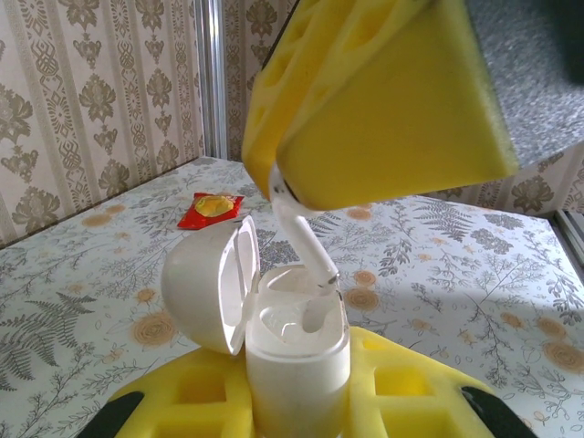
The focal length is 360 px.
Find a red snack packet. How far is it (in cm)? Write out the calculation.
Position in the image: (207, 210)
Edge pixels: (188, 210), (238, 215)
Apparent size = √((238 − 188)² + (215 − 210)²) = 50 px
Actual size ≈ 7.8 cm
Depth = focal length × actual size / apparent size = 360 × 7.8 / 50 = 56.2 cm
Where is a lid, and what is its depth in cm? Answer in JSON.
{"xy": [212, 269], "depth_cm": 6.3}
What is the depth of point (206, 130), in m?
0.832
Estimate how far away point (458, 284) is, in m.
0.436
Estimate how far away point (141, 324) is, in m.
0.352
